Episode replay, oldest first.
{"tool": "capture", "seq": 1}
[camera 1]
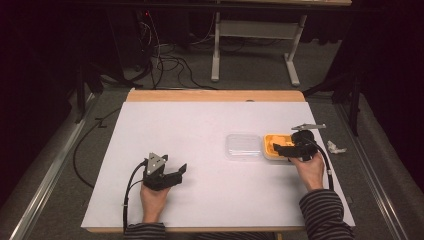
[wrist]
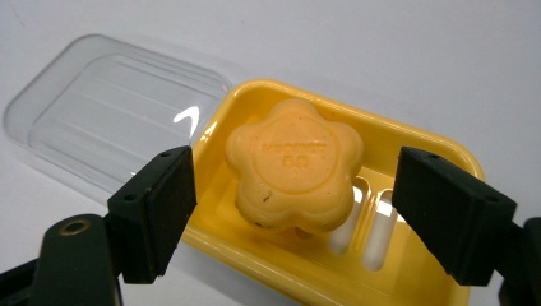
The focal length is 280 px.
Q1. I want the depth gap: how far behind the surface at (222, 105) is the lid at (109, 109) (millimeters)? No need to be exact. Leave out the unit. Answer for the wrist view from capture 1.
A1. 49

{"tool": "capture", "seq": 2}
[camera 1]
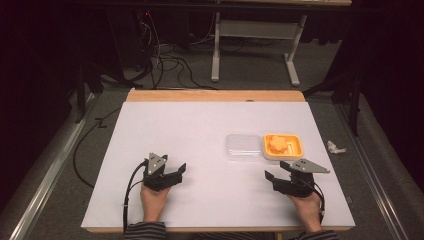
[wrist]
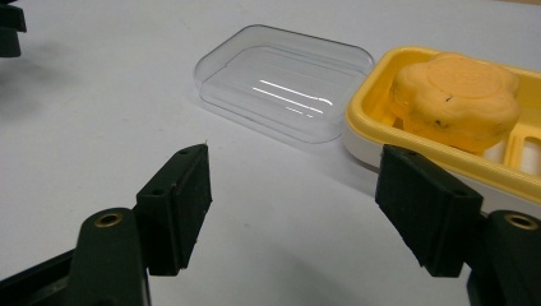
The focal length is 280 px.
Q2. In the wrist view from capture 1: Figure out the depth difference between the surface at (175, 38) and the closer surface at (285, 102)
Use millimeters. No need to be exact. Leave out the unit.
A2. 85

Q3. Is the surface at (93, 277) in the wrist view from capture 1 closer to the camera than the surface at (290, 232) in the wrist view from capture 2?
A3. yep

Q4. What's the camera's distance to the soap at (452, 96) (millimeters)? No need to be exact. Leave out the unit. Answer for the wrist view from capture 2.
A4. 140

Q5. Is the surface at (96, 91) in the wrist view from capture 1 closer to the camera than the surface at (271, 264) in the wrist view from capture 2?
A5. nope

